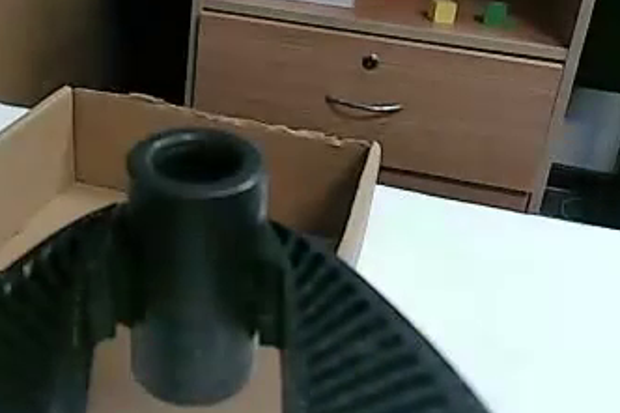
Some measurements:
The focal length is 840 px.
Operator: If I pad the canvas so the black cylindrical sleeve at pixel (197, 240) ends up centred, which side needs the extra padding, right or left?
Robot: left
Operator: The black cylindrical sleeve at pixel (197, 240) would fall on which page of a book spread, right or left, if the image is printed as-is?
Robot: left
